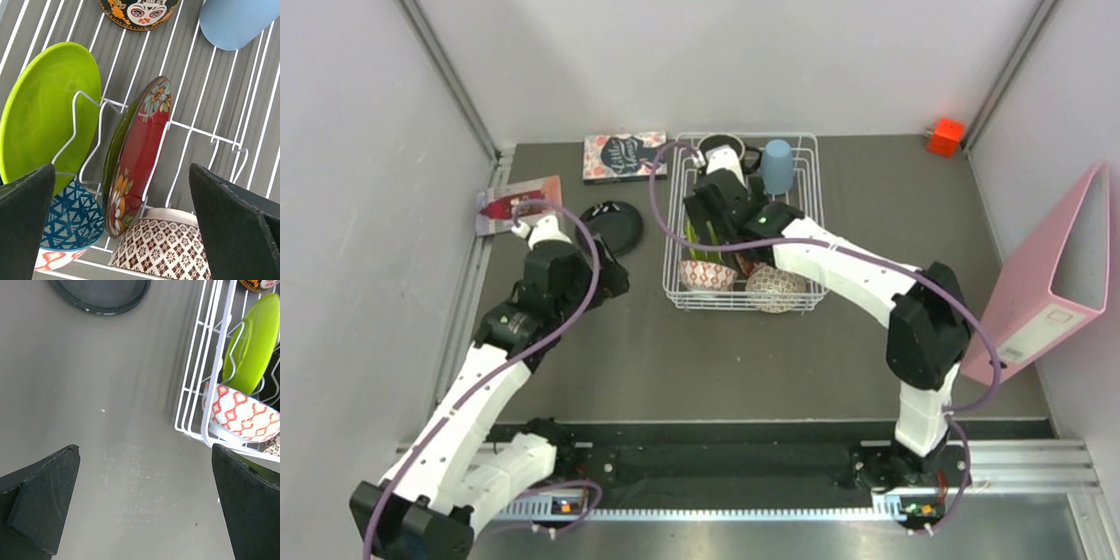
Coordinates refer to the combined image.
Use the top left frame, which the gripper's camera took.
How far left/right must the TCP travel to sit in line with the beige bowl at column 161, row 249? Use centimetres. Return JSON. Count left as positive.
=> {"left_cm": -3.2}
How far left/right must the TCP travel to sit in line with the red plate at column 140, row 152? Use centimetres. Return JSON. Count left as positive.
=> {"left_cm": -1.6}
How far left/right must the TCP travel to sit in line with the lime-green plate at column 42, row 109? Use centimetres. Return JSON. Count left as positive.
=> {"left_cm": 6.6}
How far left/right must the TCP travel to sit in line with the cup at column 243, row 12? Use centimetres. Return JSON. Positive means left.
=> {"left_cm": -13.5}
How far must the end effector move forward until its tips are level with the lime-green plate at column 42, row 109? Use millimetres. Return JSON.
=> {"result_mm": 63}
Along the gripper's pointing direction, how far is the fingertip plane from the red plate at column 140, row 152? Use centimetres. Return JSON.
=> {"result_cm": 5.8}
